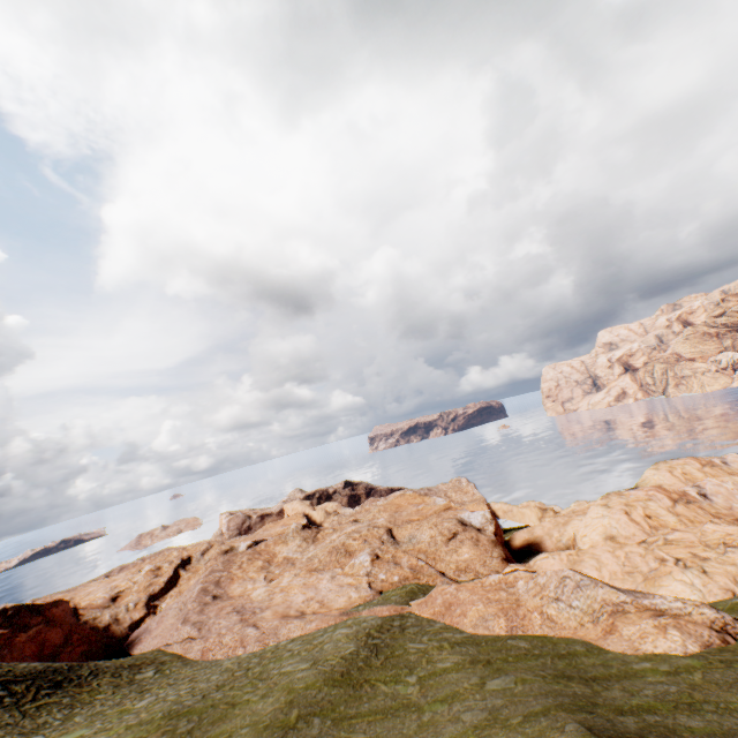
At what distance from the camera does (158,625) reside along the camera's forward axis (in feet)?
140

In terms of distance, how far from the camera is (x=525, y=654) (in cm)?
1689

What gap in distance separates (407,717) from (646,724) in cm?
773

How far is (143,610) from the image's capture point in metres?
49.2

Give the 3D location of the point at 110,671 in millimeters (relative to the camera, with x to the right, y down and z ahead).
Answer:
(-18756, 21931, 26734)

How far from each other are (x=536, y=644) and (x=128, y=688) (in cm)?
2582

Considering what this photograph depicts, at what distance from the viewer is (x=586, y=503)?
65500 mm

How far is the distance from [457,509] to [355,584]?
818 inches

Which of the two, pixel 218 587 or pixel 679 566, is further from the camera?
pixel 218 587

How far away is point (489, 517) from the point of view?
42.9m

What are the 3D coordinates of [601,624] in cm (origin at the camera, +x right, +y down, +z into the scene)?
(1144, 1258, 1817)

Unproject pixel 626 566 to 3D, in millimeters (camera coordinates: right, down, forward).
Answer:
(16992, 13038, 24328)

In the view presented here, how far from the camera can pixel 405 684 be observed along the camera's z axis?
53.2ft

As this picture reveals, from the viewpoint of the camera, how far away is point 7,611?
34750 mm

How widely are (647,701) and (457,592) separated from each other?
15772 millimetres

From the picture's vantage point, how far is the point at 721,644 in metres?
15.1

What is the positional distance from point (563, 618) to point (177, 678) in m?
25.0

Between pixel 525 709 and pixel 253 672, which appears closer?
pixel 525 709

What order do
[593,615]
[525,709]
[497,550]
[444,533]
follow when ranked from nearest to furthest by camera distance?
[525,709] < [593,615] < [497,550] < [444,533]

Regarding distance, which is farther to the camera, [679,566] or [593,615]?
[679,566]

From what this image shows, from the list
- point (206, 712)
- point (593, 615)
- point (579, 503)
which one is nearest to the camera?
point (206, 712)

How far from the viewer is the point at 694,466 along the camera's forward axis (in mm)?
49469

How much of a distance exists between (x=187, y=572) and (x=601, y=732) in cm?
6726
